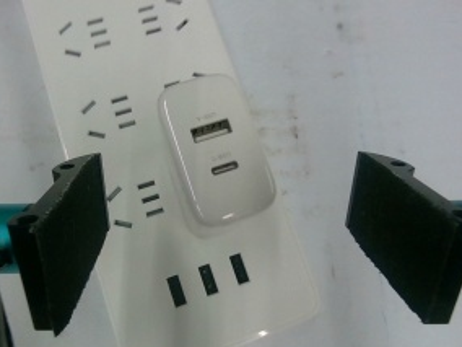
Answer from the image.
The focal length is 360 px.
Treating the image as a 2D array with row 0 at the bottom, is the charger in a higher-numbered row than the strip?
yes
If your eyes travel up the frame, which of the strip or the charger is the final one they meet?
the charger
